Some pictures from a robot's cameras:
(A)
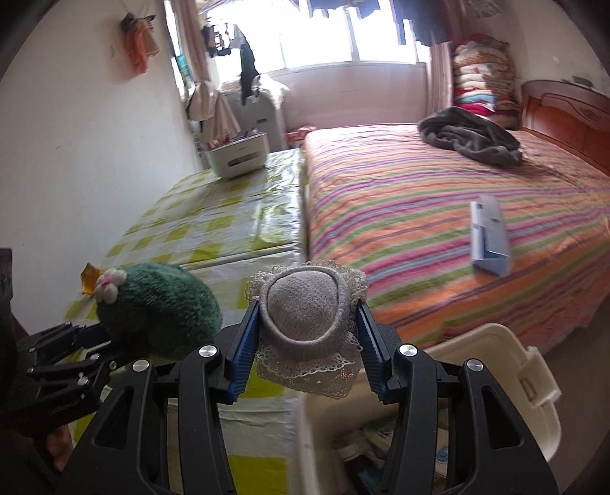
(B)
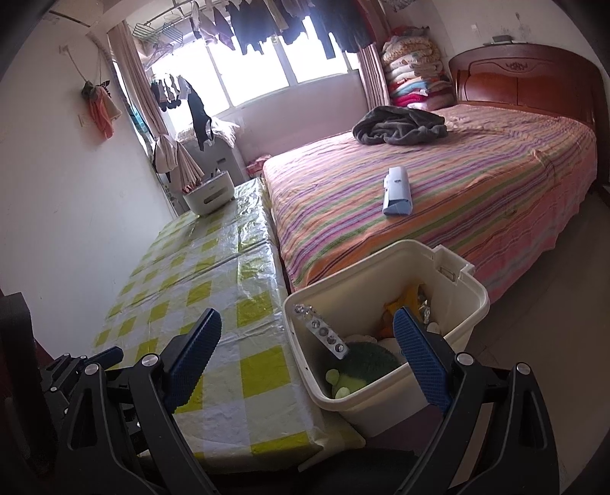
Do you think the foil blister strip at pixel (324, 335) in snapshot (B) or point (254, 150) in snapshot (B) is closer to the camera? It's the foil blister strip at pixel (324, 335) in snapshot (B).
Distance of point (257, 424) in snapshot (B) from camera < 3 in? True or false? false
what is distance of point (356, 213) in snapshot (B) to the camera Somewhere near 17.3 in.
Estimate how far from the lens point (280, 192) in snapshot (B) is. Approximately 31.4 in.
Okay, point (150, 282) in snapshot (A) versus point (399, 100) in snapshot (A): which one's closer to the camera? Point (150, 282) in snapshot (A) is the nearer one.
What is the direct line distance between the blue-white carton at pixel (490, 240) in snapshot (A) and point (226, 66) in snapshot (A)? Close to 97.9 in.
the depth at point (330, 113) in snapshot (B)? Around 99.4 in.
